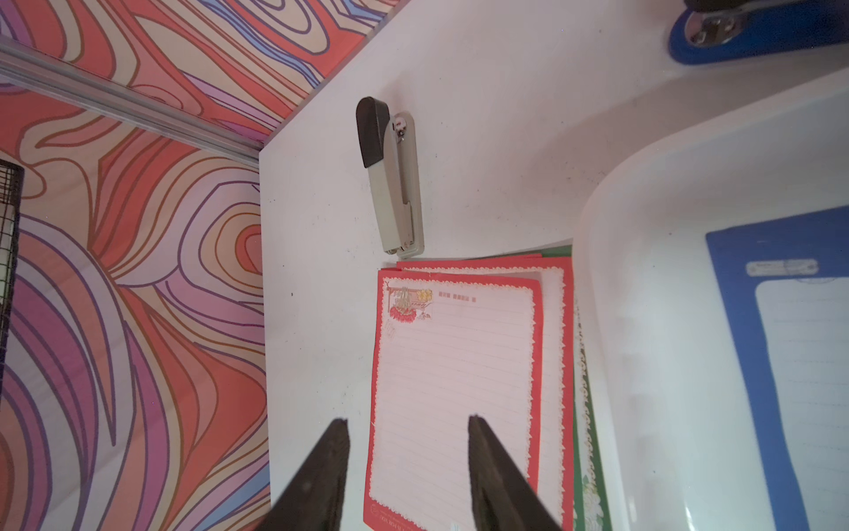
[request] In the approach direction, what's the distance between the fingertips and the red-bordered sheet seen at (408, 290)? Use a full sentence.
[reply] The forward distance from the fingertips along the approach axis to the red-bordered sheet seen at (408, 290) is 214mm.
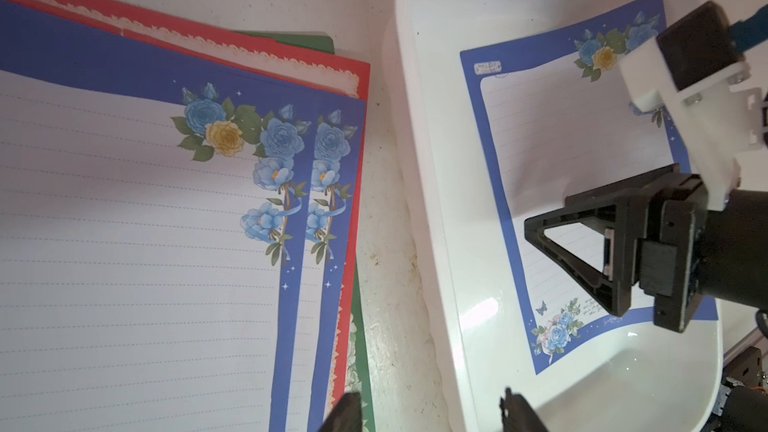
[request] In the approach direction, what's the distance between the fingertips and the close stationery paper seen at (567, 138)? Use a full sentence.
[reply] The forward distance from the fingertips along the approach axis to the close stationery paper seen at (567, 138) is 226mm.
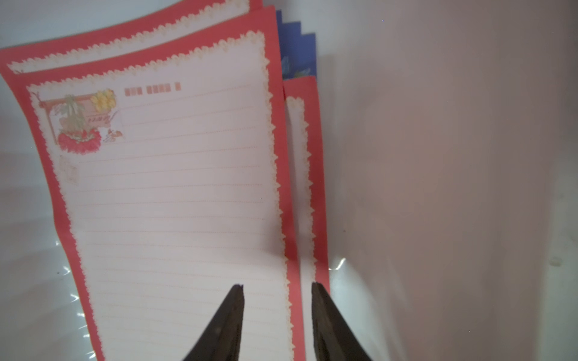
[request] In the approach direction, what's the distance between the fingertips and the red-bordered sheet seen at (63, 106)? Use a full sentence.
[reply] The forward distance from the fingertips along the approach axis to the red-bordered sheet seen at (63, 106) is 74mm.
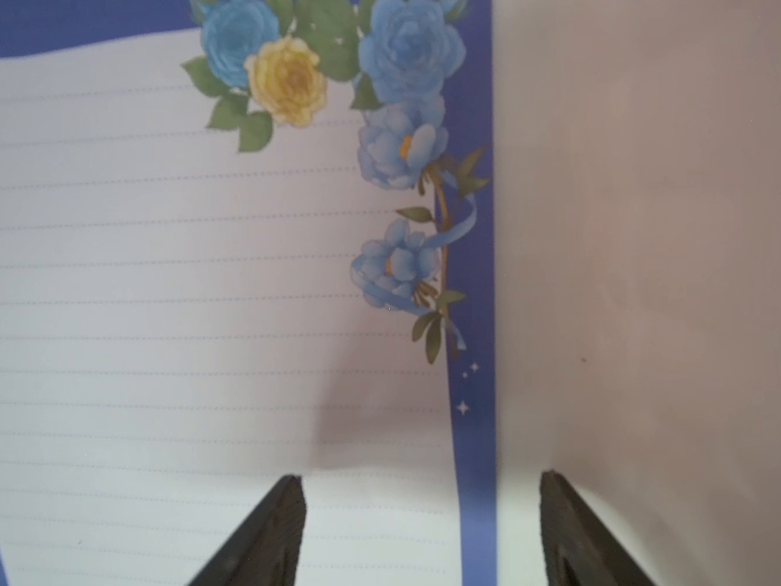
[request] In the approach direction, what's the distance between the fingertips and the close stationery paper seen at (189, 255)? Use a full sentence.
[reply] The forward distance from the fingertips along the approach axis to the close stationery paper seen at (189, 255) is 28mm.
